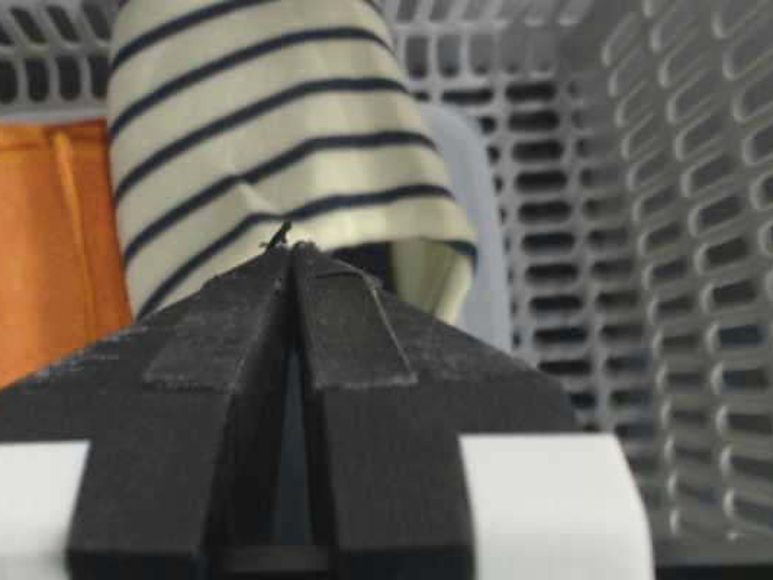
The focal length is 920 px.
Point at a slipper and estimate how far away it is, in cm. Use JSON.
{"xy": [270, 131], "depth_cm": 27.3}
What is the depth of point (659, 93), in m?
0.375
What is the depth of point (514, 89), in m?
0.449
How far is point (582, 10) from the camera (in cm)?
40.0
